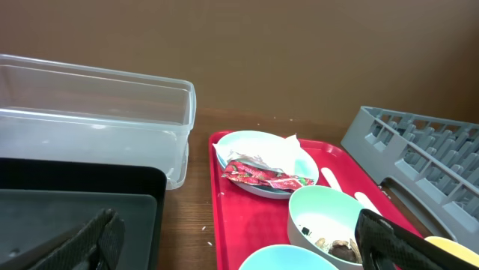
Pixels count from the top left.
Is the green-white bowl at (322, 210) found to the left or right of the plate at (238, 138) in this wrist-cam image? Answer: right
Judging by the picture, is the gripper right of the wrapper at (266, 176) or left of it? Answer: left
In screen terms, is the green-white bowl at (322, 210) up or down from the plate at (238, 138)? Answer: down
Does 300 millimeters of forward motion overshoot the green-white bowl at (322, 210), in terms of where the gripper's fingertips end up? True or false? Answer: True.
